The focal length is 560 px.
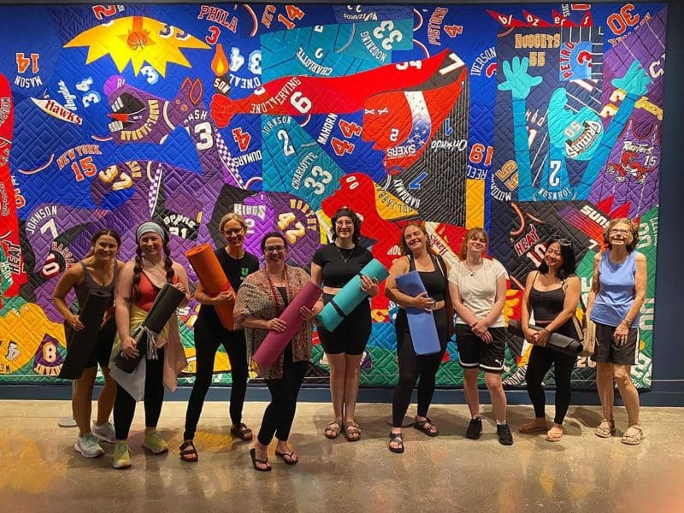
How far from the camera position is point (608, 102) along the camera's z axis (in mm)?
4070

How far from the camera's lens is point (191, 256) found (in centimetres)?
305

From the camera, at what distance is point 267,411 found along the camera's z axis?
10.1 feet

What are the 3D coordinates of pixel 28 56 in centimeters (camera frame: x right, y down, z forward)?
(-233, -148, 412)

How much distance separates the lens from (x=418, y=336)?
10.9 ft

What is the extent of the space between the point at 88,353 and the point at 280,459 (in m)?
1.26

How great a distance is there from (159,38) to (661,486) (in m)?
4.33

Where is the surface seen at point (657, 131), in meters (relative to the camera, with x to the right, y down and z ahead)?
(2.31, -0.92, 4.07)

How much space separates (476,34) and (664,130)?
1552 mm

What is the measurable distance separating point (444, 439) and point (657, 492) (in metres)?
1.20

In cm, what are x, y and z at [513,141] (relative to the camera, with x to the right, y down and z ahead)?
(127, -85, 411)

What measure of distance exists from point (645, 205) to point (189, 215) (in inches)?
134

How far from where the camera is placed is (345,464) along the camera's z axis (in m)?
3.21

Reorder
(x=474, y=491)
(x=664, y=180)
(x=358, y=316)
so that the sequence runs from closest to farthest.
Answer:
(x=474, y=491) < (x=358, y=316) < (x=664, y=180)

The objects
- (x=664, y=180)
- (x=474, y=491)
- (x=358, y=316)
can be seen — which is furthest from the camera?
(x=664, y=180)

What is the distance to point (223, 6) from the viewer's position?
4.07 metres

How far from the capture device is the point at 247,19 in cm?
407

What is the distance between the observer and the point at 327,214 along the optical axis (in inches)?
164

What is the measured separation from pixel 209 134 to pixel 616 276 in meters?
3.00

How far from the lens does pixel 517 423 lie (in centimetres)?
385

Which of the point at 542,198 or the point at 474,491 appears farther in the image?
the point at 542,198

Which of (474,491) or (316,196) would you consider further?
(316,196)

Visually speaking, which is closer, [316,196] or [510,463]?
[510,463]
